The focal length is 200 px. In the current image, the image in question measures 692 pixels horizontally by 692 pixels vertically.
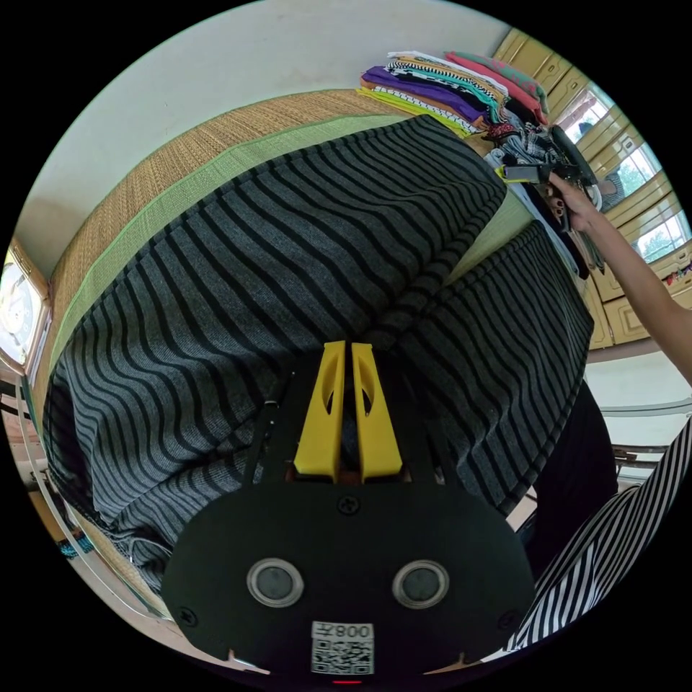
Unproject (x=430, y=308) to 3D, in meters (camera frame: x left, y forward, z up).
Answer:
(-0.083, 0.191, 0.044)

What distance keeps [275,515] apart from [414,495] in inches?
1.57

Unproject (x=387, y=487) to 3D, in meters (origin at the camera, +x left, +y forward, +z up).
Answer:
(-0.011, 0.051, -0.039)

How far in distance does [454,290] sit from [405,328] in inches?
3.02

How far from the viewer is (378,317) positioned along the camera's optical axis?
0.18 metres

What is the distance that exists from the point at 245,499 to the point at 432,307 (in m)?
0.21

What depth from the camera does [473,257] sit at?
214mm

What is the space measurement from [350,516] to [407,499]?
1.7 cm

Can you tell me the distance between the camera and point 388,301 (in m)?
0.19

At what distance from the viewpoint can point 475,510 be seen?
42 millimetres

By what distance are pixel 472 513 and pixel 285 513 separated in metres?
0.05

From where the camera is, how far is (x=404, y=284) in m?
0.19

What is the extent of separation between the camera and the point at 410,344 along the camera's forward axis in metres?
0.18

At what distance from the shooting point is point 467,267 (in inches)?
8.25

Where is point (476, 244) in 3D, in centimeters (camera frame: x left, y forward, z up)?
(-17.6, 22.1, 14.7)

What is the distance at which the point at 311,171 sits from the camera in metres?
0.19

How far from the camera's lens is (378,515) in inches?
1.74
